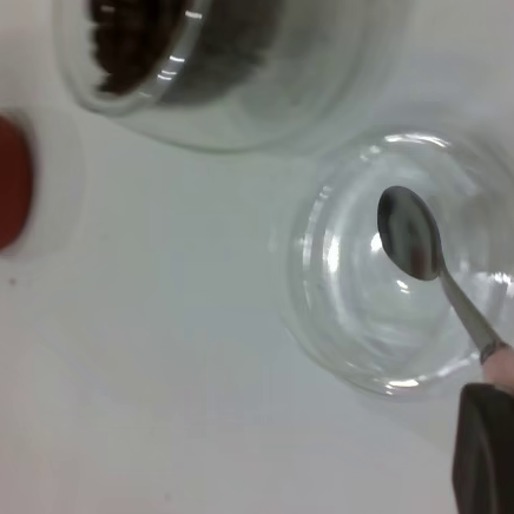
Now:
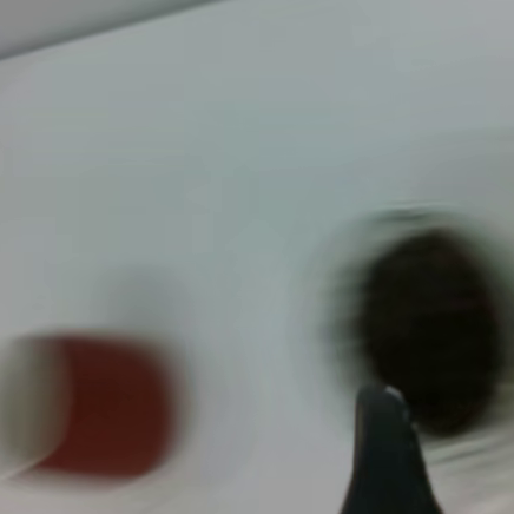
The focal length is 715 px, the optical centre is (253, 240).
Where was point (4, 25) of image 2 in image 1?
out of view
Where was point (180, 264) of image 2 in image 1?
[42, 22]
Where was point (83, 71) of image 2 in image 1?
out of view
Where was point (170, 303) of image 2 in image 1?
[38, 65]
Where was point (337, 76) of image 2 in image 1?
out of view
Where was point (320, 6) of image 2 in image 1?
out of view
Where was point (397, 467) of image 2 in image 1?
on the gripper
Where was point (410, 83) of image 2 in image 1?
out of view
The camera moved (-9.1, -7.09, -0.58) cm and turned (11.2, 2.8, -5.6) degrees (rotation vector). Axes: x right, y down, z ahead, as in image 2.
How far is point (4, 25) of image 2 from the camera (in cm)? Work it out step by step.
Same point in image 1: out of view, so can't triangulate
Depth ~ 59.9 cm
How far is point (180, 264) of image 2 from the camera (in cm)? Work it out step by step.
Same point in image 1: (42, 22)
Lens distortion: small
Without the rotation = (42, 22) rotated by (-11.2, -2.8, 5.6) degrees = (28, 145)
Disparity in x = 28 - 180 = -152 px
Pixels from centre = 28 - 253 = -225 px
Depth = (focal length * move right - pixels from centre * move ahead) / disparity = (715 * (-9.1) - (-225) * (-0.58)) / (-152) = (-6506.5 - 130.5) / (-152) = -6637 / (-152) = 43.7 cm
